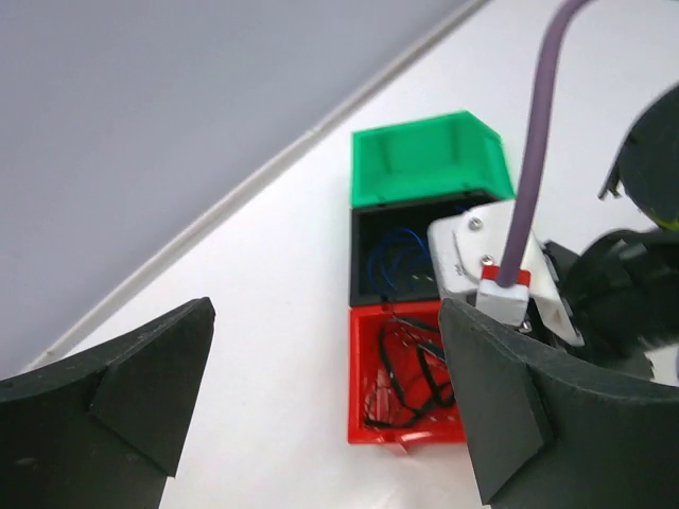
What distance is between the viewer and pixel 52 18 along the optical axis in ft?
1.260

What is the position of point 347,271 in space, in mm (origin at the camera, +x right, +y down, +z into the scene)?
(6, 14, 510)

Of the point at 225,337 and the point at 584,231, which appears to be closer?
the point at 584,231

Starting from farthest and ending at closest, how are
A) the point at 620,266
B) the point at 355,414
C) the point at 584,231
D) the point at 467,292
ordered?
the point at 584,231 → the point at 355,414 → the point at 620,266 → the point at 467,292

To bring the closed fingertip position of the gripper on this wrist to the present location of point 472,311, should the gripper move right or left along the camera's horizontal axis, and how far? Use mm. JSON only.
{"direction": "right", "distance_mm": 45}

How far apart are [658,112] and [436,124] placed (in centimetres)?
38.2

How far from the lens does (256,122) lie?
0.593 metres

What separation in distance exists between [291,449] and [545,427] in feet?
1.262

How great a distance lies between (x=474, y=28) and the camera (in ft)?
2.320

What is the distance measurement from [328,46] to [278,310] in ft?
1.282

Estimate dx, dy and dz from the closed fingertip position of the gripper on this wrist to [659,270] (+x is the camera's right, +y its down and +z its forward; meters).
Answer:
(0.155, -0.011, 0.044)

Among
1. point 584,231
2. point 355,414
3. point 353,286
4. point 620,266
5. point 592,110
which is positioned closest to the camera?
point 620,266

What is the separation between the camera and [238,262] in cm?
56.2

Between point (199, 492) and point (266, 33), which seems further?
point (266, 33)

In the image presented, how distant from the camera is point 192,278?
1.860 feet

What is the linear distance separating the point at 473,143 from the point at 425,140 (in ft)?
0.194

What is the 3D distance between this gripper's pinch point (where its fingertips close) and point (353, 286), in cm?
25.5

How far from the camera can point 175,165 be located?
21.60 inches

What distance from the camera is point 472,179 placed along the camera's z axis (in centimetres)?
52.9

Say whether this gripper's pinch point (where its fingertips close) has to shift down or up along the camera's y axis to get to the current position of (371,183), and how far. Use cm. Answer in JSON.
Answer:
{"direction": "up", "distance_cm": 11.5}

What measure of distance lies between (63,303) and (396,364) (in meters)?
0.446

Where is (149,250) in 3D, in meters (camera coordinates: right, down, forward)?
(-0.277, -0.014, 0.592)

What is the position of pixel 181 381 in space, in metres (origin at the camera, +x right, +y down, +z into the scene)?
(-0.047, 0.036, 0.122)

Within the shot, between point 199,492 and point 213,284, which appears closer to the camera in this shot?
point 199,492

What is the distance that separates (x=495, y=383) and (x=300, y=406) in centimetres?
36.7

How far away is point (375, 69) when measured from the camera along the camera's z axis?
0.688 metres

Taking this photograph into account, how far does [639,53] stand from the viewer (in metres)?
0.577
